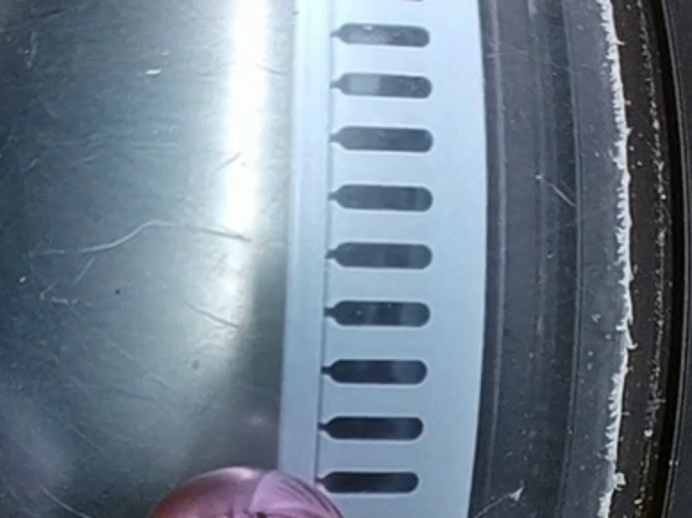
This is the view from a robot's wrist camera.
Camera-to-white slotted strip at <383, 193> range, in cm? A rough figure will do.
approx. 11 centimeters
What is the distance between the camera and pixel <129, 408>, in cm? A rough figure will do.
approx. 11 centimeters
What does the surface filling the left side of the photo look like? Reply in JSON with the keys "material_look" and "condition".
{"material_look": "shiny grey metal", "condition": "scratched"}
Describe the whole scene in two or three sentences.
A close-up shows a shiny, scratched, metal-looking surface on the left beside a pale, slightly curved strip with a column of dark elongated slots. To the right are dark bands with a ragged white line running along them. A rounded, glossy pinkish object pokes into view at the bottom edge.
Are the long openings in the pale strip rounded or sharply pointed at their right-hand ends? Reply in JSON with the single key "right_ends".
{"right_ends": "rounded"}
